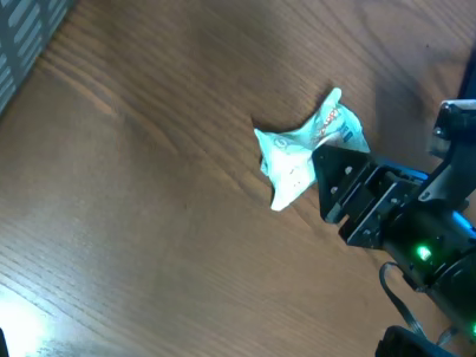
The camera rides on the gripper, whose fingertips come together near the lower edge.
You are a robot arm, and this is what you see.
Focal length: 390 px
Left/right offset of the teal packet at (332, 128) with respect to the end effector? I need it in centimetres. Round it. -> Looks like 14 centimetres right.
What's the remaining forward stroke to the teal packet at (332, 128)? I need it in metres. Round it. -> Estimated 0.31 metres.
